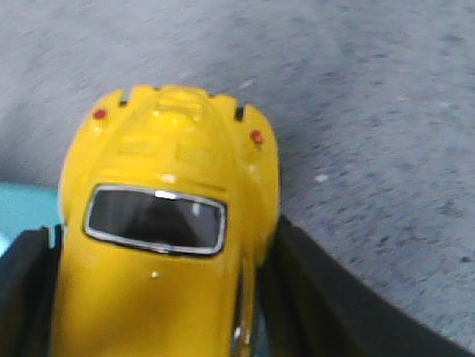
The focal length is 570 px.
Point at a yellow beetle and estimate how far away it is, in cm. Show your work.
Position in the image: (170, 189)
Edge pixels: (61, 259), (255, 269)
Size in pixels = sqrt((255 - 61)^2 + (269 - 259)^2) = 194 px
Actual size: about 3.7 cm
Depth = focal length * actual size / size in pixels = 570 * 3.7 / 194 = 10.9 cm
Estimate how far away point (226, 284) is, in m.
0.101
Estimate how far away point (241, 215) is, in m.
0.107
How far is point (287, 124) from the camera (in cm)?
29.0
